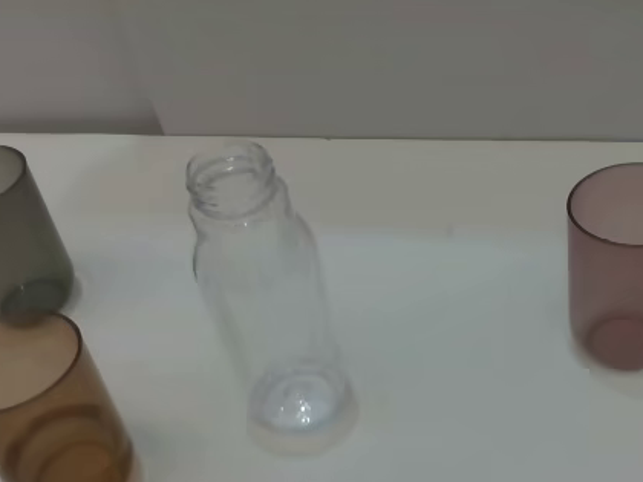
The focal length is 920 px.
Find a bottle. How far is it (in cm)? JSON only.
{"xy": [256, 259], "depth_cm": 41.8}
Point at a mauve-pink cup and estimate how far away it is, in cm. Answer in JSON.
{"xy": [636, 214], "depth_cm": 51.2}
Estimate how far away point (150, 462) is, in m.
0.504
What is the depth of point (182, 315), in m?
0.587
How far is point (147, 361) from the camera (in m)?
0.561
